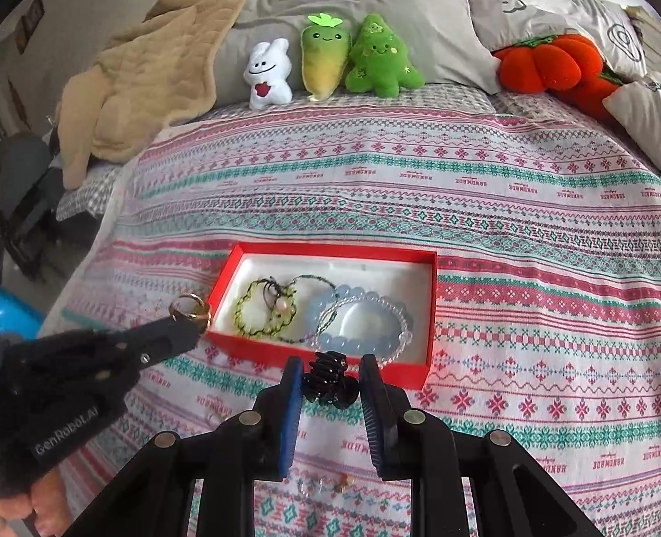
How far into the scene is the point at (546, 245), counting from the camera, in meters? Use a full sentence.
In camera coordinates, the point at (546, 245) has a depth of 0.247 m.
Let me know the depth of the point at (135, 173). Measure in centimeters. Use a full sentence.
From the viewpoint of this photo, the point at (135, 173) is 57.2 cm away.
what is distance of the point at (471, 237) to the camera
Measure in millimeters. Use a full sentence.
Measured from the camera, the point at (471, 237) is 267 mm away.
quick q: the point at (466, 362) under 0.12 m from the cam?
No
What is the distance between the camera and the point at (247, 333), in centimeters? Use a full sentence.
The point at (247, 333) has a depth from the camera of 21.6 cm.
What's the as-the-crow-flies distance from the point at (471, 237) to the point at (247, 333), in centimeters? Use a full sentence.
The segment joining the point at (471, 237) and the point at (247, 333) has a length of 23.2 cm.
